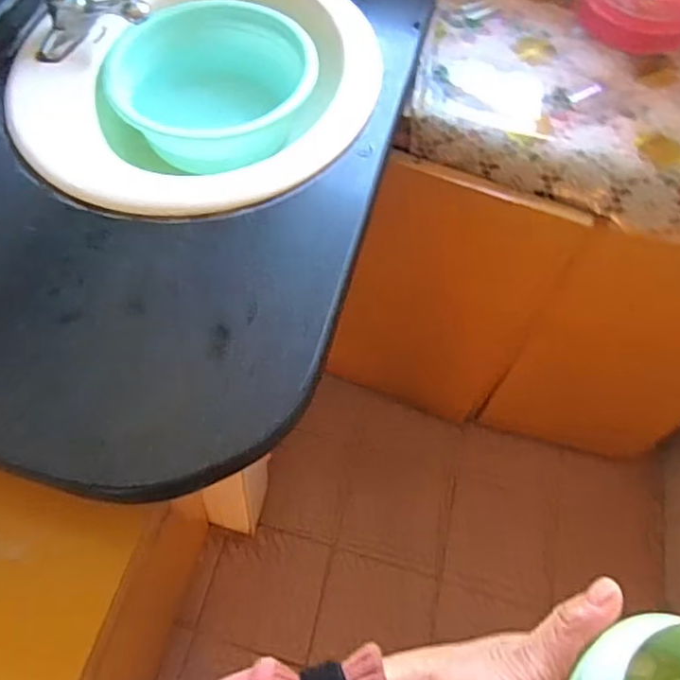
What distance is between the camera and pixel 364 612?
1.19 metres

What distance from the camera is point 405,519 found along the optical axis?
1.25m

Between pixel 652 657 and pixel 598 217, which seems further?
pixel 598 217

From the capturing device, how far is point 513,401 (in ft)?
4.31

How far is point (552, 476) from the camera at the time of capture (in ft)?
4.20

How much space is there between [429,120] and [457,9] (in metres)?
0.23

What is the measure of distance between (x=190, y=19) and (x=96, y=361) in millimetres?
474

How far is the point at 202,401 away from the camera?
568 millimetres

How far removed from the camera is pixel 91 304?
602 mm

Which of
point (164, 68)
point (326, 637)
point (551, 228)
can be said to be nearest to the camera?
point (164, 68)

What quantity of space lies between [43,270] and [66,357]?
10.2 centimetres

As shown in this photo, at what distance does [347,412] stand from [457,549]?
316mm

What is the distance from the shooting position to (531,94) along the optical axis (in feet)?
2.65

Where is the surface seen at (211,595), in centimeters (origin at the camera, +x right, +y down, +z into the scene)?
(-22.3, 43.0, 113.9)

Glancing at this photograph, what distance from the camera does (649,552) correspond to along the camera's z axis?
1.22m

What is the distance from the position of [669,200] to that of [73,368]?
2.241 ft

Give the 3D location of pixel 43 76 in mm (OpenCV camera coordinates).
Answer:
(-354, -316, 718)

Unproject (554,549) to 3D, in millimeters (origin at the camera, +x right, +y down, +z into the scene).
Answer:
(386, 373, 1238)

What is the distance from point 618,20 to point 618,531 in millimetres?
870

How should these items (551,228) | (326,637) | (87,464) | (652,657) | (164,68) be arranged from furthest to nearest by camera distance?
1. (326,637)
2. (551,228)
3. (164,68)
4. (87,464)
5. (652,657)

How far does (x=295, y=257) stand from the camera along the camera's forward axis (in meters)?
0.64

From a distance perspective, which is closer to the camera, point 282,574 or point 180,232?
point 180,232

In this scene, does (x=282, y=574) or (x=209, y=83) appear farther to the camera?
(x=282, y=574)
